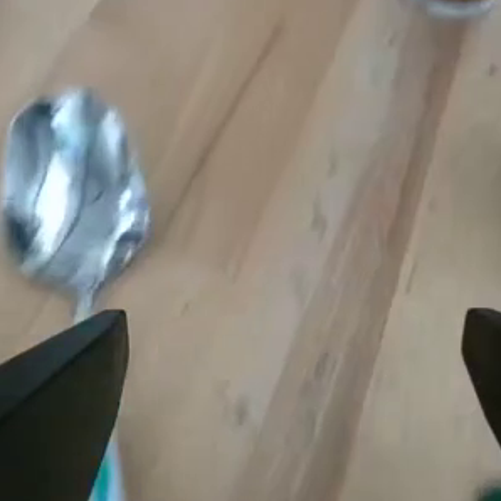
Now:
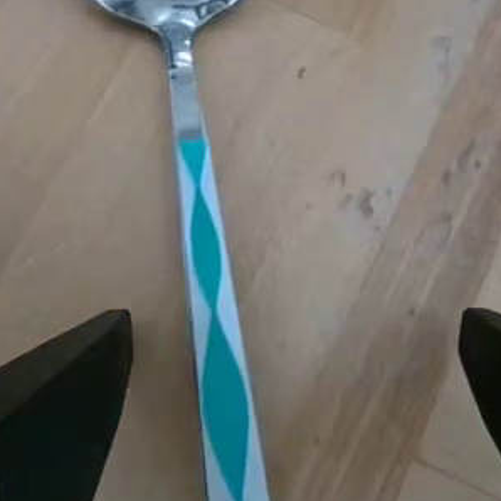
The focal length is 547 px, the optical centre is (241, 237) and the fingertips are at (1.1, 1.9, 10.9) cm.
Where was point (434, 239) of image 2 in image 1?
[301, 435]
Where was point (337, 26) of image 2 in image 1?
[214, 267]
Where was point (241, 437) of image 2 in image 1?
out of view
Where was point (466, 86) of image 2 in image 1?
[317, 308]
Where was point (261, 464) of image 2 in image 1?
out of view
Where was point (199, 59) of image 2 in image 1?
[103, 302]
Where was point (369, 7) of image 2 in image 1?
[238, 252]
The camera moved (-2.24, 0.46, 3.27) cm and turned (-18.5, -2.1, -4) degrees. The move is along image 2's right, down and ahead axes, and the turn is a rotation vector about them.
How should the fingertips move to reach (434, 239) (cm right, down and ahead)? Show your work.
Match in image 1: (301, 435)
Lens distortion: small
With the camera's turn undone = (301, 435) rotated by (18.5, 2.1, 4) degrees = (310, 255)
Disparity in x = 310 - 434 = -124 px
Pixels from centre = 310 - 241 = 69 px
Depth = (focal length × move right - pixels from centre × move ahead) / disparity = (547 × (-2.24) - 69 × 3.27) / (-124) = (-1225.28 - 225.63) / (-124) = -1450.91 / (-124) = 11.7 cm
Right of the camera = (x - centre x) × depth / focal length = (434 - 241) × 11.7 / 547 = 4.1 cm
Down from the camera = (y - centre y) × depth / focal length = (239 - 237) × 11.7 / 547 = 0.0 cm
From the fingertips = (right, down, depth) - fingertips = (4.1, 0.0, 11.7) - (1.1, 1.9, 10.9) = (3.0, -1.9, 0.8) cm
Between the fingers? maybe
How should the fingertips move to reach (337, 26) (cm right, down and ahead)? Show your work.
Match in image 1: (214, 267)
Lens distortion: small
With the camera's turn undone = (214, 267) rotated by (18.5, 2.1, 4) degrees = (238, 86)
Disparity in x = 238 - 337 = -99 px
Pixels from centre = 238 - 241 = -3 px
Depth = (focal length × move right - pixels from centre × move ahead) / disparity = (547 × (-2.24) - (-3) × 3.27) / (-99) = (-1225.28 - (-9.81)) / (-99) = -1215.47 / (-99) = 12.3 cm
Right of the camera = (x - centre x) × depth / focal length = (337 - 241) × 12.3 / 547 = 2.2 cm
Down from the camera = (y - centre y) × depth / focal length = (26 - 237) × 12.3 / 547 = -4.7 cm
From the fingertips = (right, down, depth) - fingertips = (2.2, -4.7, 12.3) - (1.1, 1.9, 10.9) = (1.1, -6.6, 1.4) cm
Between the fingers? no
